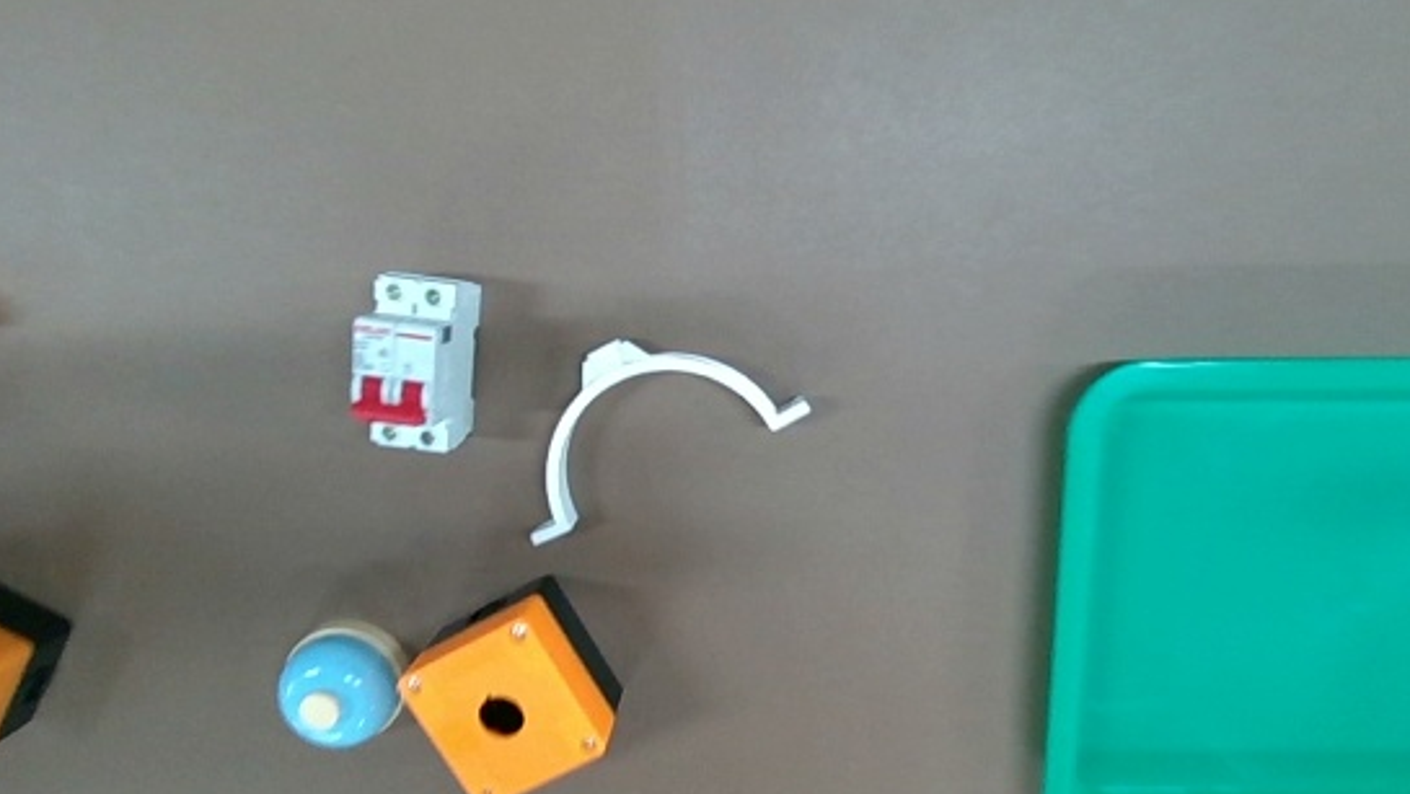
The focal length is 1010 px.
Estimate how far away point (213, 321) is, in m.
0.490
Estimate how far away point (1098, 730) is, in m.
0.534
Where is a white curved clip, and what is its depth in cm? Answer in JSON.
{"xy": [619, 360], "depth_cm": 47.7}
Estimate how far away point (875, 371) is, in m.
0.490
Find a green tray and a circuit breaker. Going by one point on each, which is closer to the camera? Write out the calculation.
Green tray: pixel (1320, 593), depth ~ 51.2 cm
Circuit breaker: pixel (412, 345), depth ~ 42.8 cm
Comparison: 42.8 < 51.2
Closer: circuit breaker
